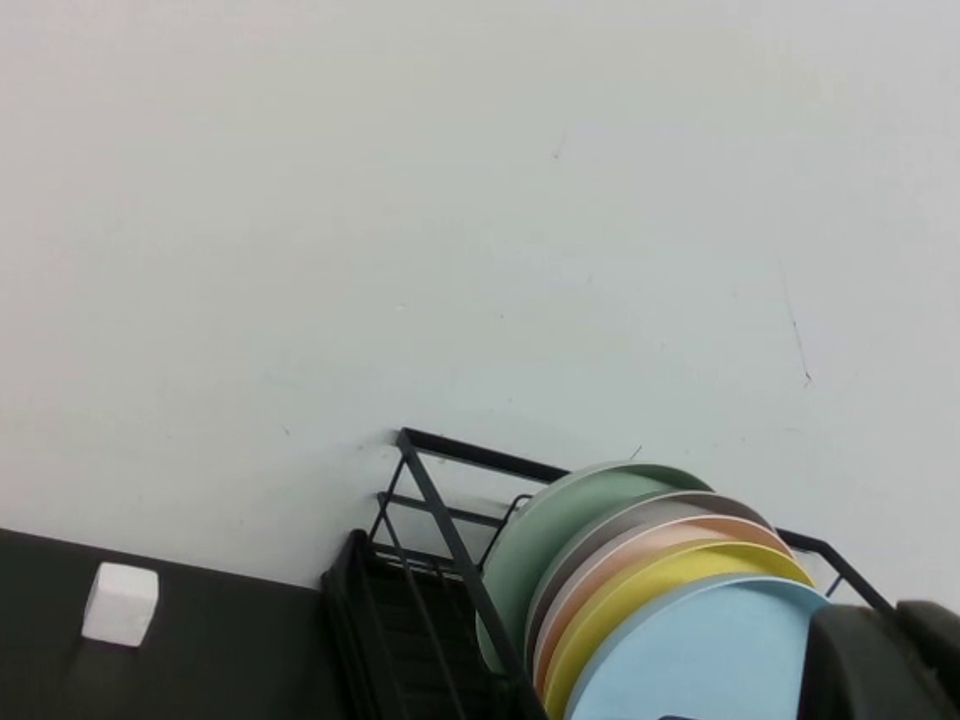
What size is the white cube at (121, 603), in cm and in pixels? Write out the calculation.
Actual size ≈ 4.5 cm
Opposite edges: (113, 642), (129, 566)
Apparent size = √((129 - 113)² + (642 - 566)²) = 78 px
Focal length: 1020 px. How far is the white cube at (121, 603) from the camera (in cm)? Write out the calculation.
Distance = focal length × actual size / apparent size = 1020 × 4.5 / 78 = 58.8 cm
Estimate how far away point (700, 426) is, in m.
0.817
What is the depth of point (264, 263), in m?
0.662
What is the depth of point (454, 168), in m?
0.672
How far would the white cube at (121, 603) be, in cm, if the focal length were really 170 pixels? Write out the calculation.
Distance = focal length × actual size / apparent size = 170 × 4.5 / 78 = 9.8 cm
